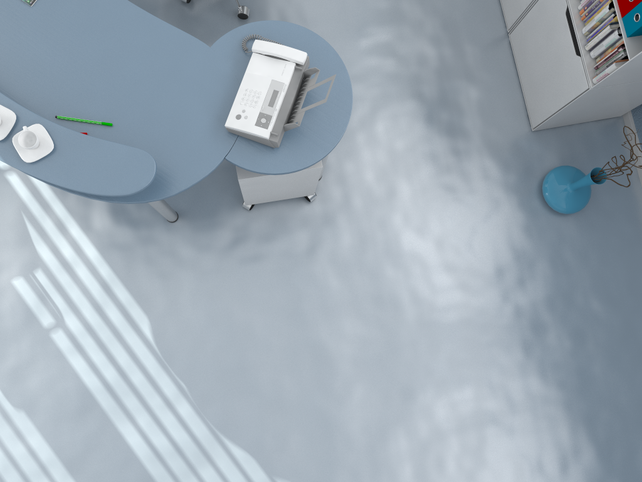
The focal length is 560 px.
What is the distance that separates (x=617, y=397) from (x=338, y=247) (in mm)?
1642

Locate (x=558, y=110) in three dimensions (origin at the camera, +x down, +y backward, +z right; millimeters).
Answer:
(-645, -2757, 1177)

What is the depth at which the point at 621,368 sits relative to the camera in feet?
9.51

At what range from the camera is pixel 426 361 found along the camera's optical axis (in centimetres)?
282

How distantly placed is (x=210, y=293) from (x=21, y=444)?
1.12 m

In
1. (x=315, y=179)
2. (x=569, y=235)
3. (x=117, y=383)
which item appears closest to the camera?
(x=315, y=179)

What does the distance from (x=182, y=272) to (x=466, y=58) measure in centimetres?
191

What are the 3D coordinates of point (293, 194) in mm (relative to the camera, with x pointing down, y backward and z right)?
(-228, -2717, -133)

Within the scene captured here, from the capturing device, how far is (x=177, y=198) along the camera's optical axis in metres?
2.83

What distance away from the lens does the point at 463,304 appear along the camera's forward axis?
2877 millimetres

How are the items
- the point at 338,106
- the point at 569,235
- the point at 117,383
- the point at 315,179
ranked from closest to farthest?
the point at 338,106
the point at 315,179
the point at 117,383
the point at 569,235

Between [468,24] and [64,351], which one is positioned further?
[468,24]

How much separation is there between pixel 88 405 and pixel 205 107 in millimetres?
1562

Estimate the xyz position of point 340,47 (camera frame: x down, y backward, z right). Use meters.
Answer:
(-1.05, -3.01, 0.11)

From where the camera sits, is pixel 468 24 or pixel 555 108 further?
pixel 468 24

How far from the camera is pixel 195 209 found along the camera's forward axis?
2.83 meters

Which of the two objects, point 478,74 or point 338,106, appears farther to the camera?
point 478,74

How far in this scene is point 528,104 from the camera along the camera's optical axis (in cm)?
301

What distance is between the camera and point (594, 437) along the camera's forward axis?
112 inches

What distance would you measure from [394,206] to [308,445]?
4.20ft

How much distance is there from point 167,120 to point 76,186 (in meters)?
0.42

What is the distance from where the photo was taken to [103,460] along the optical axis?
8.66 feet

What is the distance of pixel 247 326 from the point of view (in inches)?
109
